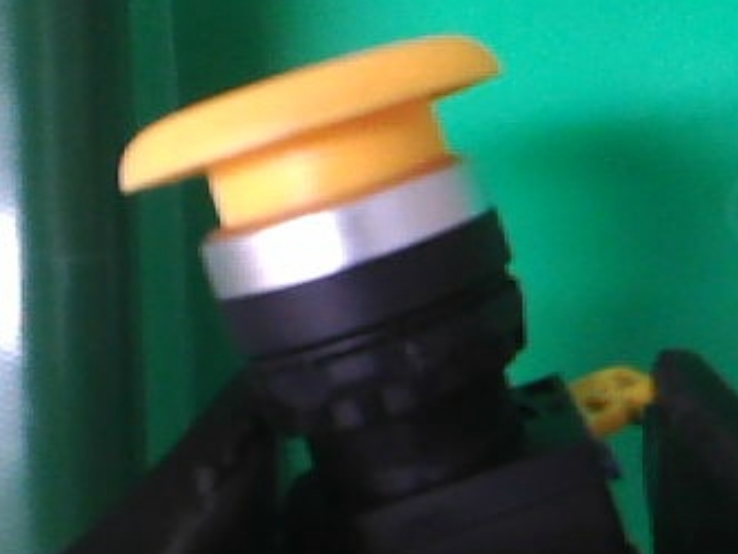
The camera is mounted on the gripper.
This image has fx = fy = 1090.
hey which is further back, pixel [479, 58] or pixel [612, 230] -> Pixel [612, 230].
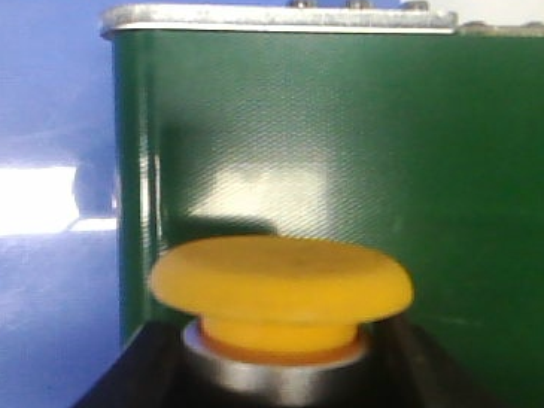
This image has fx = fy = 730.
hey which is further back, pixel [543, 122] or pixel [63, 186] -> Pixel [63, 186].
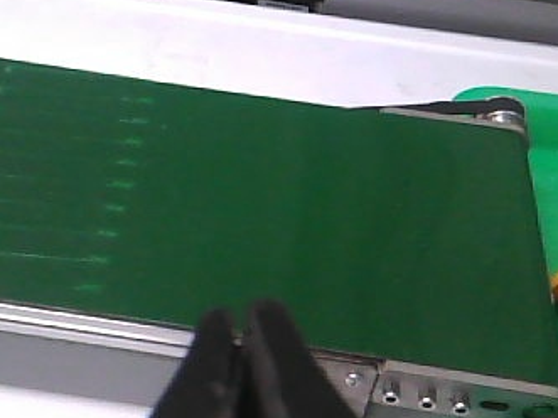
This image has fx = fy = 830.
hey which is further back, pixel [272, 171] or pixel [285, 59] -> Pixel [285, 59].
